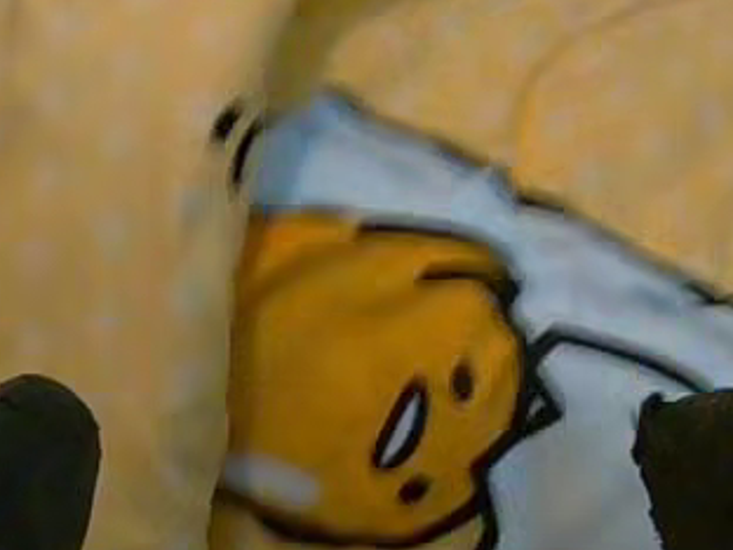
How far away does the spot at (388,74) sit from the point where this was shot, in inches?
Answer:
It's 14.0 inches away.
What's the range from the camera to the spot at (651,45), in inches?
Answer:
Estimated at 15.2 inches.
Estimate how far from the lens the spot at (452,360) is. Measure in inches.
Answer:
It's roughly 11.7 inches from the lens.
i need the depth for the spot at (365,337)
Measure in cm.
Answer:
It's about 30.1 centimeters away.
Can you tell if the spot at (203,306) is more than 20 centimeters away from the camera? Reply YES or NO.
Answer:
YES.
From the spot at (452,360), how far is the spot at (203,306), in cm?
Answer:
Straight line: 7.9 centimeters.
